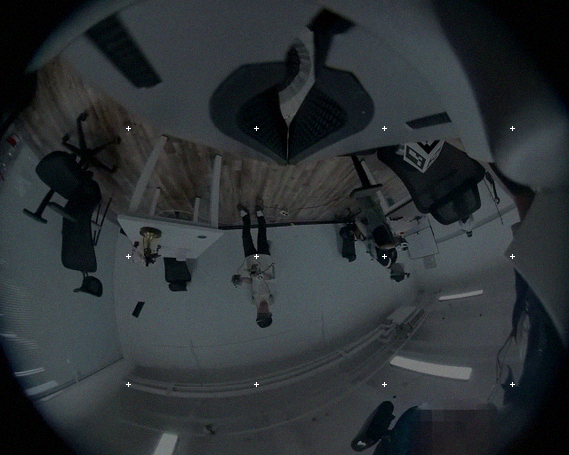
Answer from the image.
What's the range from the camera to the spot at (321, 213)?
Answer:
280cm
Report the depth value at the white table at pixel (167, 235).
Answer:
68cm
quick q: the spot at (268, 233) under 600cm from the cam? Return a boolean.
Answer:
true
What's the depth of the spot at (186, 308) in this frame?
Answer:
177cm
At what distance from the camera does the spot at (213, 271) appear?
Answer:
216cm
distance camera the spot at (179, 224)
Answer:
62cm
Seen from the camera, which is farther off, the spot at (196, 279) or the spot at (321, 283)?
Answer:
the spot at (321, 283)
